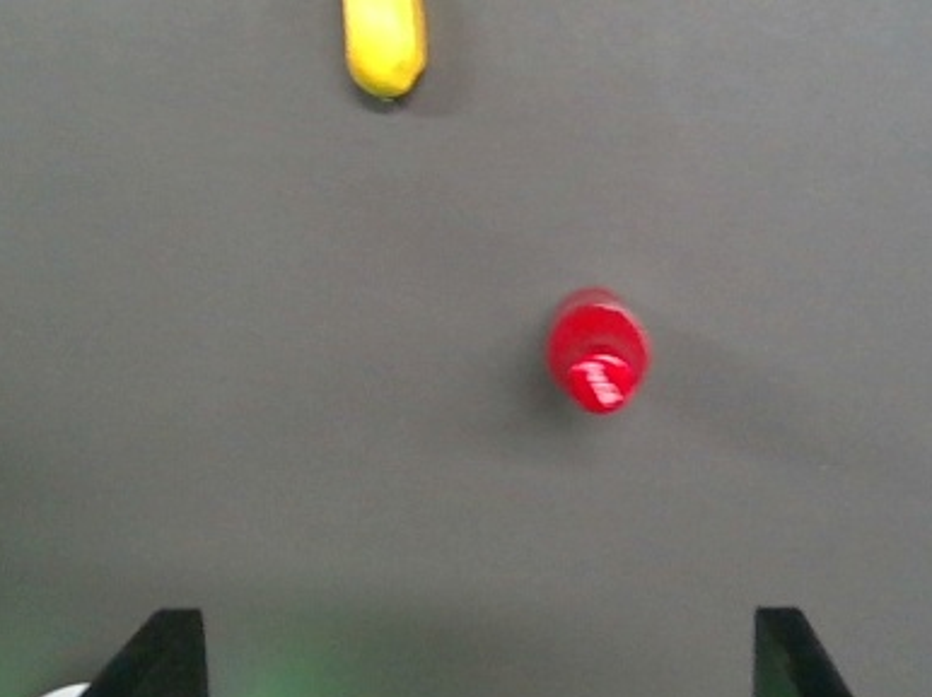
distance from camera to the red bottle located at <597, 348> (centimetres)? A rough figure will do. 41cm
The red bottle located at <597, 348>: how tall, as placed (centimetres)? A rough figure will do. 18cm
